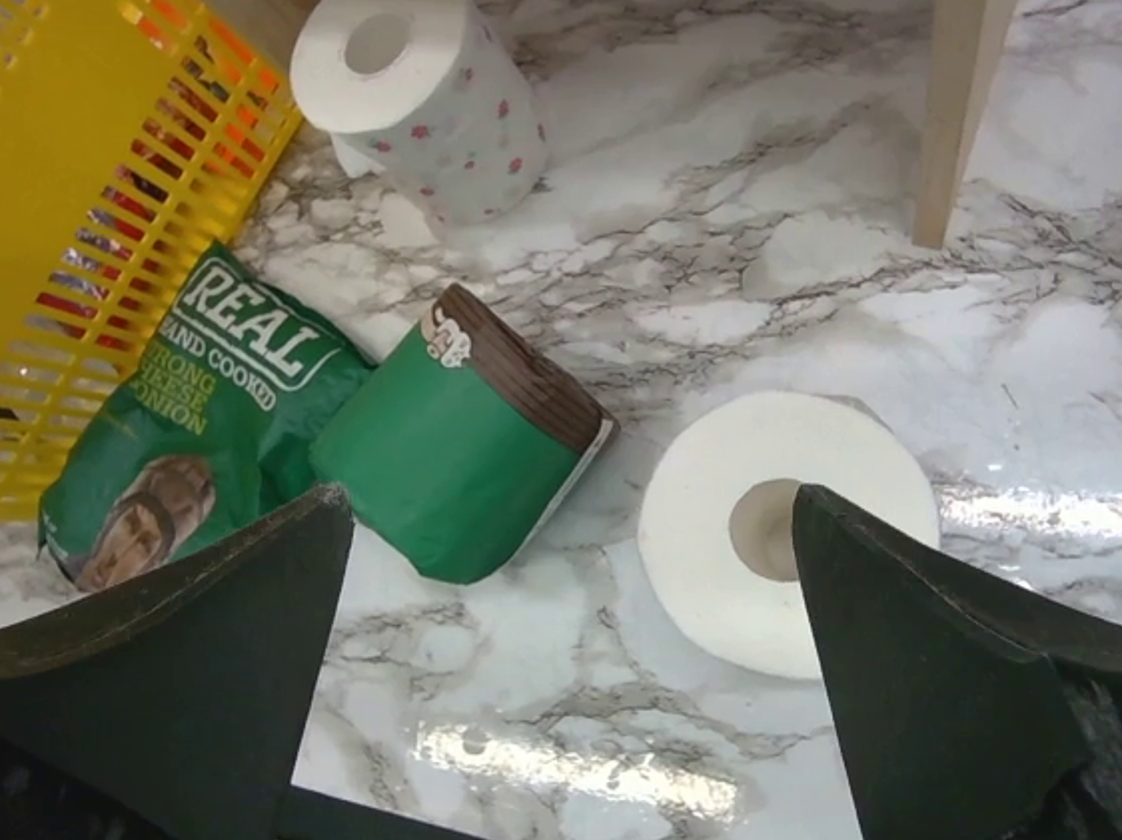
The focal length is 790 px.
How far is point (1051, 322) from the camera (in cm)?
38.0
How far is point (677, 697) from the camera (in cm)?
39.8
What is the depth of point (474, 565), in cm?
37.4
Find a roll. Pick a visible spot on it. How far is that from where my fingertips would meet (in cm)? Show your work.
Where the fingertips would meet: pixel (566, 509), depth ≈ 14.9 cm
Roll: pixel (715, 535), depth ≈ 29.6 cm
Forward = object depth - fingertip depth = 29.6 - 14.9 = 14.7 cm
Right of the fingertips ≈ 5.0 cm
Down from the fingertips ≈ 2.9 cm
Straight-line distance = sqrt(forward^2 + right^2 + down^2) = sqrt(14.7^2 + 5.0^2 + 2.9^2) = 15.8 cm
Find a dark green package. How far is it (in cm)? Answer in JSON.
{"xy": [196, 449], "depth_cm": 48.7}
